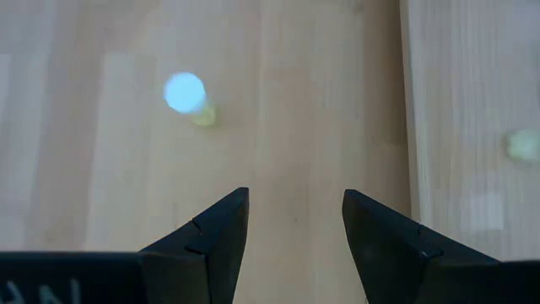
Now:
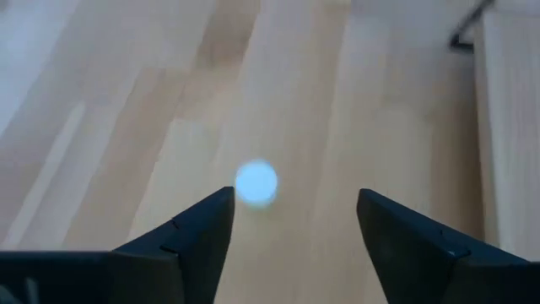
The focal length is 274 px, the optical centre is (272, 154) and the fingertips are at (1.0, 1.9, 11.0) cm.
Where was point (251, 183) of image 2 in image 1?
[184, 96]
